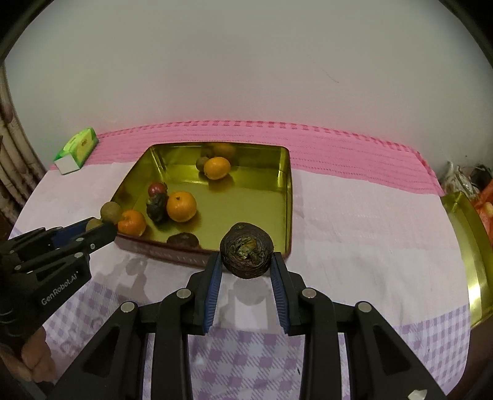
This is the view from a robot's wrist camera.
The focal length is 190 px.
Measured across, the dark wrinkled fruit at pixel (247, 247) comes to 3.4 cm.
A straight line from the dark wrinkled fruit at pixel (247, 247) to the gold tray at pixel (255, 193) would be 17.2 cm long.
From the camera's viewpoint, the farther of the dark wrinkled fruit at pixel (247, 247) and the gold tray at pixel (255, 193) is the gold tray.
